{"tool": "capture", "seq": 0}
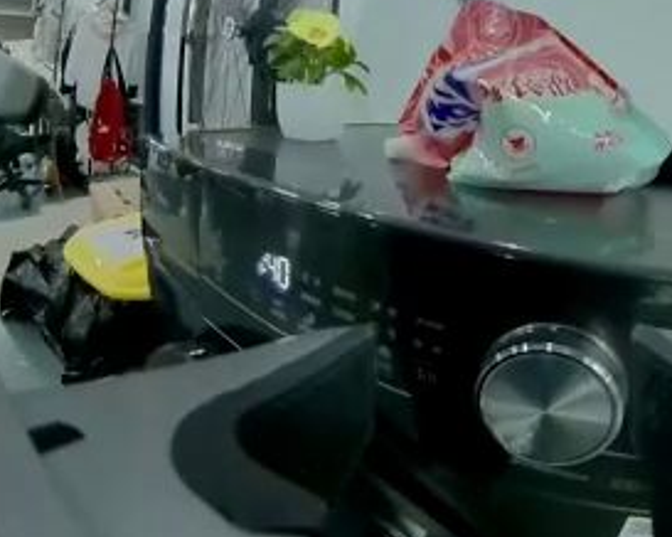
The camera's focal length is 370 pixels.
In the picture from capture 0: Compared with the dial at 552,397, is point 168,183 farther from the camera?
yes

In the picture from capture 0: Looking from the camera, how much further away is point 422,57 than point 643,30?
~42.4 centimeters

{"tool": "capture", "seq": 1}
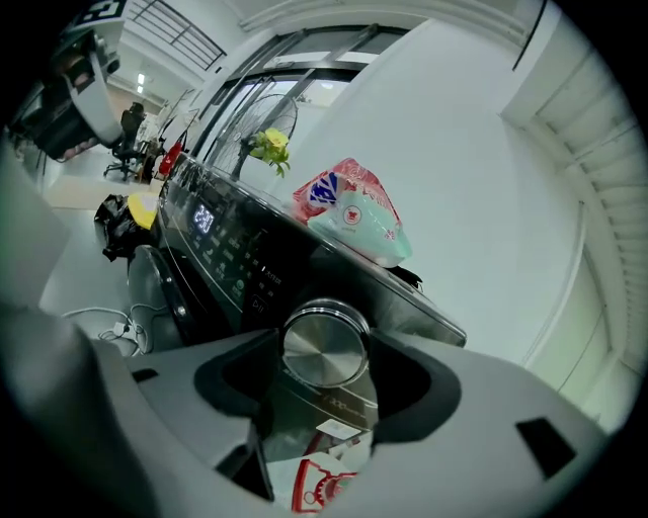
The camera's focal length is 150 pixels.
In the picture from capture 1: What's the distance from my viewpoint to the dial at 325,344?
~9.2 centimeters

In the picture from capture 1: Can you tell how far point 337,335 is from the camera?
~9.1 centimeters

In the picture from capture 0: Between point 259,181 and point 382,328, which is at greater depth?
point 259,181

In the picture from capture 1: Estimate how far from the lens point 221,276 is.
~13.4 centimeters

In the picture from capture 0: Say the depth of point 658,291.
~11.4 centimeters

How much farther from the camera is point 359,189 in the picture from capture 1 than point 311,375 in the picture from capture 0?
9.7 centimeters

